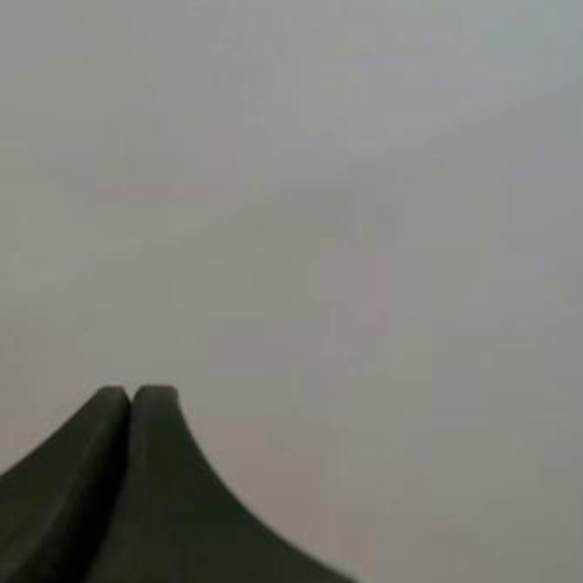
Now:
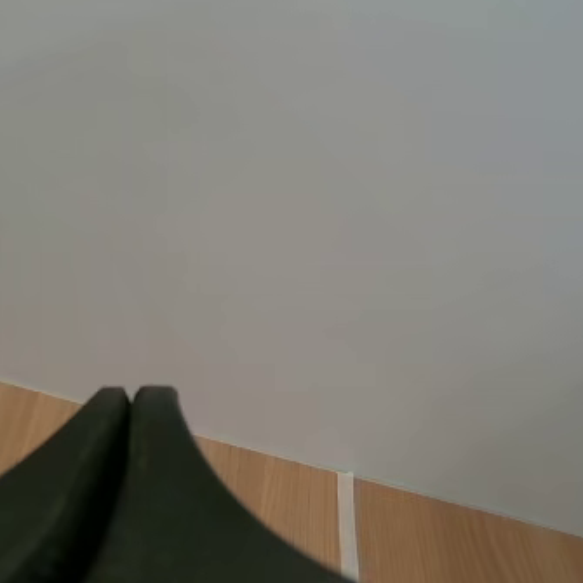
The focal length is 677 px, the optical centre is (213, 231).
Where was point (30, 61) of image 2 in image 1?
[59, 292]
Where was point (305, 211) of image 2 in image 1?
[383, 431]
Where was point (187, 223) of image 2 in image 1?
[247, 444]
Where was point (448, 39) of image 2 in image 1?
[540, 252]
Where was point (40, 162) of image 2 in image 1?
[81, 386]
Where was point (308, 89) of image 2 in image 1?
[374, 310]
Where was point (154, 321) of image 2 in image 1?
hidden
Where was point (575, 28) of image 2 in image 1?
out of view
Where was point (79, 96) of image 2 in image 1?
[114, 324]
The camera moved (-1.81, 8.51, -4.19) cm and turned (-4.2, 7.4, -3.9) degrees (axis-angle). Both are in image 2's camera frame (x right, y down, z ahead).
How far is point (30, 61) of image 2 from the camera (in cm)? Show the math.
Same point in image 1: (59, 292)
Lens distortion: small
Corrected for the turn = (59, 292) rotated by (4.2, -7.4, 3.9) degrees = (-38, 230)
Shift in y = 230 - 61 = 169 px
Pixels from centre = 230 - 231 = -1 px
Depth = (focal length * move down - pixels from centre * move ahead) / shift = (677 * 8.51 - (-1) * (-4.19)) / 169 = (5761.27 - 4.19) / 169 = 5757.08 / 169 = 34.1 cm
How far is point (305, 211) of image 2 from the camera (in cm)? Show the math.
Same point in image 1: (383, 431)
Lens distortion: small
Corrected for the turn = (383, 431) rotated by (4.2, -7.4, 3.9) degrees = (279, 382)
Shift in y = 382 - 211 = 171 px
Pixels from centre = 382 - 231 = 151 px
Depth = (focal length * move down - pixels from centre * move ahead) / shift = (677 * 8.51 - 151 * (-4.19)) / 171 = (5761.27 - (-632.69)) / 171 = 6393.96 / 171 = 37.4 cm
